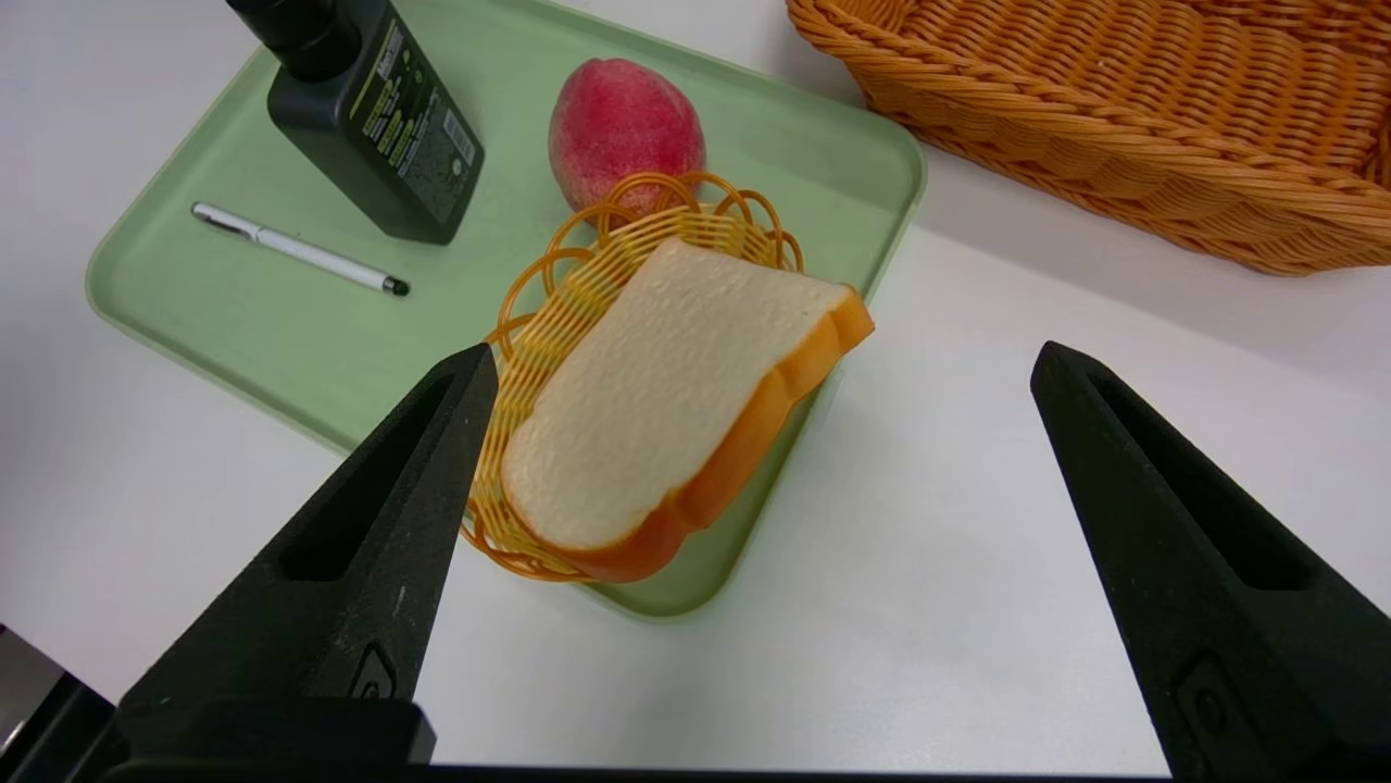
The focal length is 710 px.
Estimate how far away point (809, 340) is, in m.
0.24
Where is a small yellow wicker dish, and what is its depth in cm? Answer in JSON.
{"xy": [534, 340], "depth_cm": 29.8}
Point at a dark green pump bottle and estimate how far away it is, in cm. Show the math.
Position in the image: (364, 110)
Endpoints: (297, 147), (427, 63)
Size in pixels = √((427 − 297)² + (147 − 63)²) = 155 px
True size ≈ 6.7 cm
Distance = focal length × true size ÷ size in pixels = 710 × 6.7 ÷ 155 = 30.7 cm
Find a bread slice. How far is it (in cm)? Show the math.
Position in the image: (722, 335)
Endpoints: (551, 549), (779, 271)
Size in pixels = √((779 − 551)² + (549 − 271)²) = 360 px
True size ≈ 12.8 cm
Distance = focal length × true size ÷ size in pixels = 710 × 12.8 ÷ 360 = 25.2 cm
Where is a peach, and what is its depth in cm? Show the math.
Position in the image: (625, 123)
Endpoints: (549, 146), (688, 100)
Size in pixels = √((688 − 549)² + (146 − 100)²) = 146 px
True size ≈ 6.4 cm
Distance = focal length × true size ÷ size in pixels = 710 × 6.4 ÷ 146 = 31.1 cm
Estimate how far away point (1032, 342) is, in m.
0.32
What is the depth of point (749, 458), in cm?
23.6
